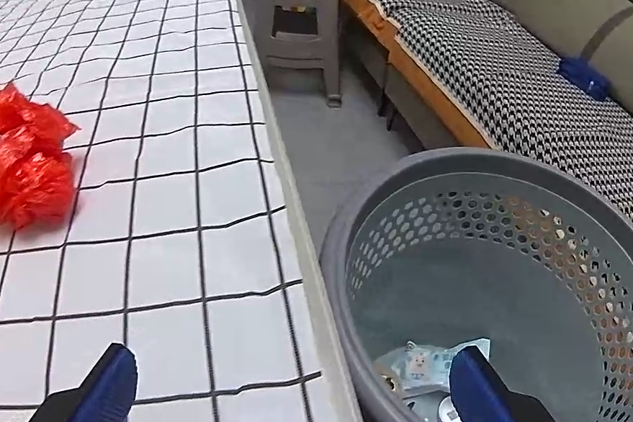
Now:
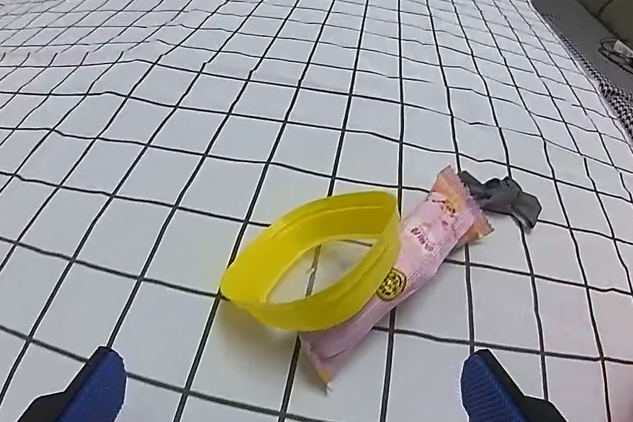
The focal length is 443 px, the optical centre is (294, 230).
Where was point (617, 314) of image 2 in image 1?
[105, 203]
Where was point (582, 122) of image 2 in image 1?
[184, 44]
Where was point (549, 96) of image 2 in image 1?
[158, 35]
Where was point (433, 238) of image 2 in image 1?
out of view
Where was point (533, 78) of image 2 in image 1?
[152, 26]
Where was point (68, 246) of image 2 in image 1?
out of view
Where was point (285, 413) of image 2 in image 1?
out of view
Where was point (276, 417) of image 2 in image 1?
out of view
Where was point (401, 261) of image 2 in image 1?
out of view
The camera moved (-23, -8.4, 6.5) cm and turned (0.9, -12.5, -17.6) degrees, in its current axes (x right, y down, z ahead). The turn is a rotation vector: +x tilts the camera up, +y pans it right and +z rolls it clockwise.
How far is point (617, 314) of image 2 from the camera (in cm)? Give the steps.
Match in image 1: (105, 203)
Lens distortion: too large to triangulate
Depth by eye ≈ 19.8 cm
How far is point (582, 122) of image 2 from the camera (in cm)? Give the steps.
Match in image 1: (184, 44)
Lens distortion: too large to triangulate
Depth by eye ≈ 33.9 cm
